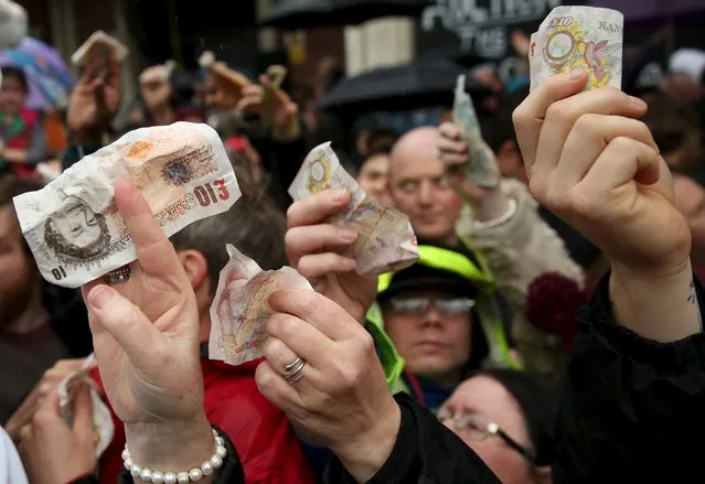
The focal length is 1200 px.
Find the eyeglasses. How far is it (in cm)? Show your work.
Location: (482, 430)
Edges: (438, 411), (535, 456)
Size in the image = √((535 - 438)² + (456 - 411)²) = 107 px
True size ≈ 14.0 cm
Depth = focal length × true size / size in the image = 1200 × 14.0 / 107 = 157.0 cm
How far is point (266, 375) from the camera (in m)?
1.10
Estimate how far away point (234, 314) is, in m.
1.13
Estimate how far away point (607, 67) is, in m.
1.16
